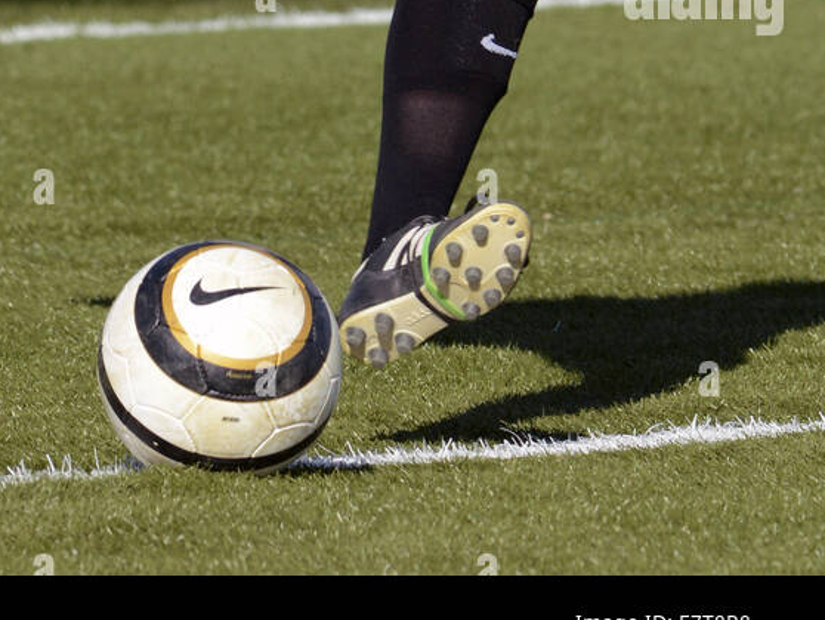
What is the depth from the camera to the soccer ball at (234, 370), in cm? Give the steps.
Edges: (97, 355), (341, 355)
Real span across the view ≈ 26.5 cm
Apparent span = 341 - 97 = 244 px
Focal length ≈ 5990 px
Depth = focal length * real span / apparent span = 5990 * 26.5 / 244 = 650.6 cm
